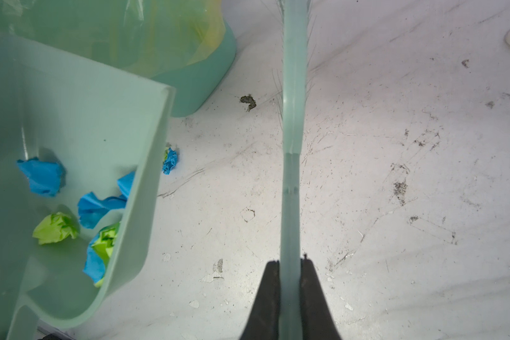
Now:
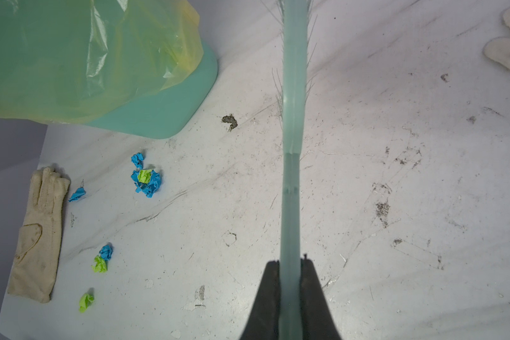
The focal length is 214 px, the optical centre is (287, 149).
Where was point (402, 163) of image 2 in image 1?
[421, 144]
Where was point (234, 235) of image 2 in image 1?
[253, 211]
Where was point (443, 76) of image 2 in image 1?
[464, 62]
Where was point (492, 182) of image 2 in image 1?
[507, 164]
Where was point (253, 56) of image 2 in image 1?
[272, 36]
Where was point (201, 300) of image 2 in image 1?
[219, 273]
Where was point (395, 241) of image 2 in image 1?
[411, 218]
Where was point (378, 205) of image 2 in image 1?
[396, 185]
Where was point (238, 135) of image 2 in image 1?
[256, 115]
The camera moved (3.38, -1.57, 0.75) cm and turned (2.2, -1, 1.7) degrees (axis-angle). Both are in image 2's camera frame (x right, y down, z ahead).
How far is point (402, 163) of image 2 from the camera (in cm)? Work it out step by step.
In image 1: (421, 144)
Lens distortion: small
Without the rotation = (421, 144) rotated by (-2.2, 1, -1.7) degrees = (426, 148)
Disparity in x = 426 − 402 = 24 px
Pixels from centre = 426 − 287 = 139 px
Depth = (focal length × move right − pixels from centre × move ahead) ÷ disparity = (214 × 3.38 − 139 × 0.75) ÷ 24 = (723.32 − 104.25) ÷ 24 = 619.07 ÷ 24 = 25.8 cm
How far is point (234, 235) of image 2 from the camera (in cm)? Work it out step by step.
In image 1: (253, 211)
Lens distortion: small, but non-square pixels can throw off triangulation
Depth by eye ≈ 31.3 cm
